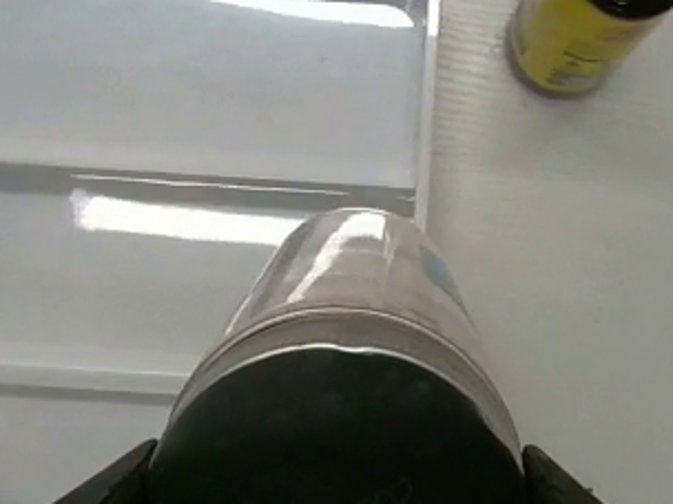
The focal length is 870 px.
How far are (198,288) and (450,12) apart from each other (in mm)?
146

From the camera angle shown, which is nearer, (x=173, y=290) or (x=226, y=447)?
(x=226, y=447)

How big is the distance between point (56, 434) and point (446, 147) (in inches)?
7.69

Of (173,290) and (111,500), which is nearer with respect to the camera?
(111,500)

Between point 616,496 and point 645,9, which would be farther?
point 616,496

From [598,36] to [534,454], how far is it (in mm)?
169

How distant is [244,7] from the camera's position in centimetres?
34.8

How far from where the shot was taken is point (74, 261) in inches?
13.80

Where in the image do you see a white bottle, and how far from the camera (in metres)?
(335, 379), 0.119 metres

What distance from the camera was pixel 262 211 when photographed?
13.68 inches

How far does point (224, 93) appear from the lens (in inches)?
13.71

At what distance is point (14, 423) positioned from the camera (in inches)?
13.86

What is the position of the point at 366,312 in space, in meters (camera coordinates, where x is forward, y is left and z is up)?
(0.131, -0.005, -0.009)

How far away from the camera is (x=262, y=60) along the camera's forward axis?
348 mm

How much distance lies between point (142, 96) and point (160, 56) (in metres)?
0.017

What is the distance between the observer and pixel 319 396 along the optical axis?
0.391ft

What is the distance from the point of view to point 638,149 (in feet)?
1.135

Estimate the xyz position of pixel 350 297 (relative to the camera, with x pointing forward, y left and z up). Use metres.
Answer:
(0.140, -0.002, -0.008)
